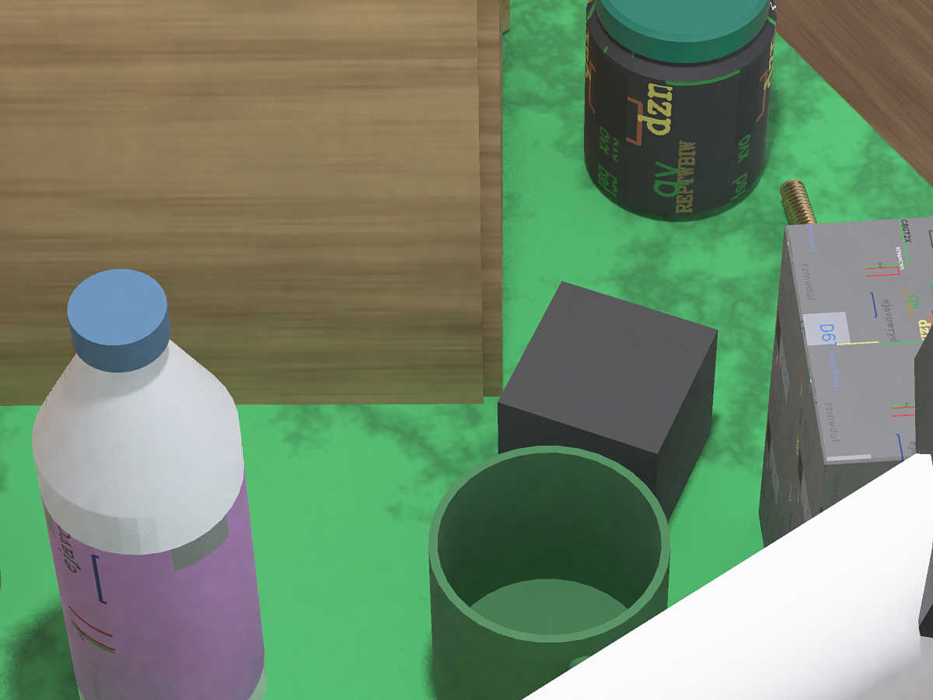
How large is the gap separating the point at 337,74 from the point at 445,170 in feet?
0.19

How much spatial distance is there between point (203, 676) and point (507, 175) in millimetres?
287

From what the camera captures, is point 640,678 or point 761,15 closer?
point 640,678

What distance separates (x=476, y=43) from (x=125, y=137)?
0.13 metres

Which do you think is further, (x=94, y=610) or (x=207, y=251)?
(x=207, y=251)

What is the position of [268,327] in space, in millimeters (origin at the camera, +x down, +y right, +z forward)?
(-8, -71, 1205)

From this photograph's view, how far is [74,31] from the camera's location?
3.568 ft

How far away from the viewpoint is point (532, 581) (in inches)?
46.59

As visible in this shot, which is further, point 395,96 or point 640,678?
point 395,96

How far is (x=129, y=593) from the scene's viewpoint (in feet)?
3.49

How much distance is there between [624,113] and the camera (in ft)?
4.12

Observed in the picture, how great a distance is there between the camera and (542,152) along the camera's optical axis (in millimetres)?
1318

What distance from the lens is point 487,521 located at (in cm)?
114.7

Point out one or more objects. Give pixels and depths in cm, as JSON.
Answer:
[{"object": "block", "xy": [615, 388], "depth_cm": 116.7}]

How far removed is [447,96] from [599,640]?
0.19 meters

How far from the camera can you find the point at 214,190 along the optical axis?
1147 millimetres

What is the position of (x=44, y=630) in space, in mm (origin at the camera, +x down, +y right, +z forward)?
(99, -149, 1178)

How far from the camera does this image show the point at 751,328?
1260mm
